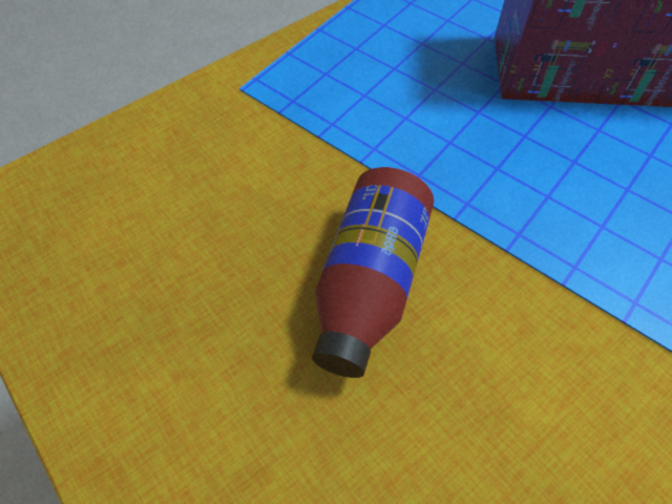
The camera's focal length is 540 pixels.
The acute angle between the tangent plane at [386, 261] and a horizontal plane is 24°.
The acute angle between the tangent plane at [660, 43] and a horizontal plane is 90°.
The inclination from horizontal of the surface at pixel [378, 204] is 9°.
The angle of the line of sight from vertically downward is 32°.
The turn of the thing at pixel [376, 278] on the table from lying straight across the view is 72°.
